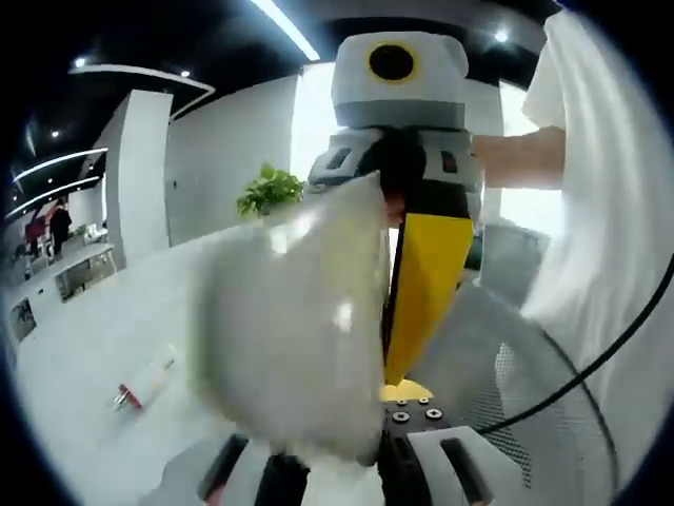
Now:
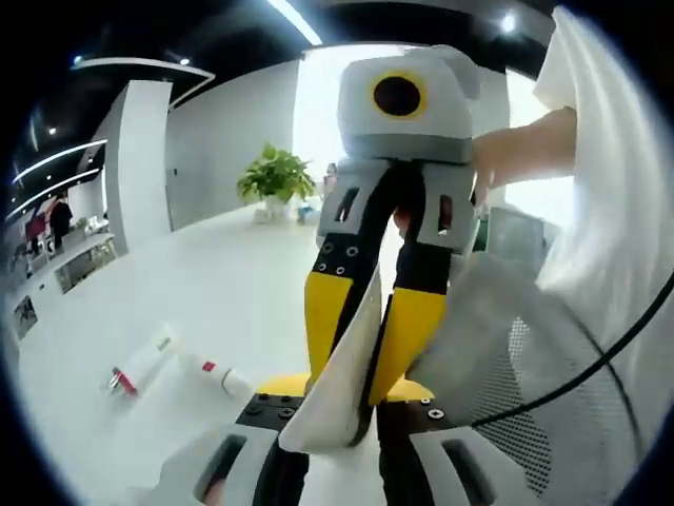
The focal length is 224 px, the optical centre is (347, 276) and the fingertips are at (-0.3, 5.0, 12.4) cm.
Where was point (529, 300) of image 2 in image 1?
[514, 328]
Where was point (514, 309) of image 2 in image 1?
[500, 335]
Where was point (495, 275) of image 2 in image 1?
[483, 302]
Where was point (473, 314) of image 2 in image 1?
[463, 335]
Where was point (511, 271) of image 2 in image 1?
[498, 300]
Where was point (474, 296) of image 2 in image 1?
[464, 319]
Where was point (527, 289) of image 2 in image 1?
[511, 318]
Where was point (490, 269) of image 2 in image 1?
[478, 297]
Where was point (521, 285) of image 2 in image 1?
[506, 313]
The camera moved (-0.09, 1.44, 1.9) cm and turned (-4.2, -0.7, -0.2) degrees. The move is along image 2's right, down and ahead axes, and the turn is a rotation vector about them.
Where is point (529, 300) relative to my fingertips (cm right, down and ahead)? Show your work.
In image 1: (514, 328)
Lens distortion: too large to triangulate
Depth by eye: about 16.4 cm
Right of the camera: about 17.8 cm
Down from the camera: about 2.4 cm
Offset = (right, down, depth) - fingertips = (17.8, 2.4, 16.4) - (-0.3, 5.0, 12.4) = (18.1, -2.6, 4.0) cm
Is that point where the fingertips would close? no
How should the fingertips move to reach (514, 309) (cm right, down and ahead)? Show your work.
In image 1: (500, 335)
Lens distortion: too large to triangulate
Depth by eye: about 18.0 cm
Right of the camera: about 17.1 cm
Down from the camera: about 3.4 cm
Offset = (right, down, depth) - fingertips = (17.1, 3.4, 18.0) - (-0.3, 5.0, 12.4) = (17.4, -1.6, 5.6) cm
Is that point where the fingertips would close? no
